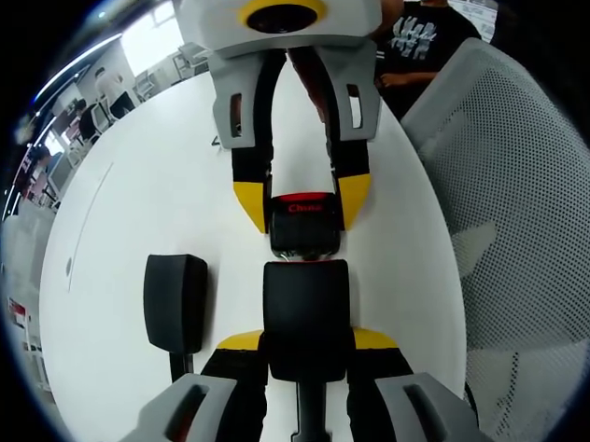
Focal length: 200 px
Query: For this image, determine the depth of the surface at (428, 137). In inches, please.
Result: Approximately 7.5 inches.
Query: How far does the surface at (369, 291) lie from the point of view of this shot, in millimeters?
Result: Looks like 129 millimeters.
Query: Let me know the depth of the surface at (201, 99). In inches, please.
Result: 12.5 inches, roughly.
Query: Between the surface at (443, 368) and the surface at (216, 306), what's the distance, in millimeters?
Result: I'd say 190 millimeters.
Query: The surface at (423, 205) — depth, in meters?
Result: Around 0.157 meters.
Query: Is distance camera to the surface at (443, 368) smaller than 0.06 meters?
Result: no
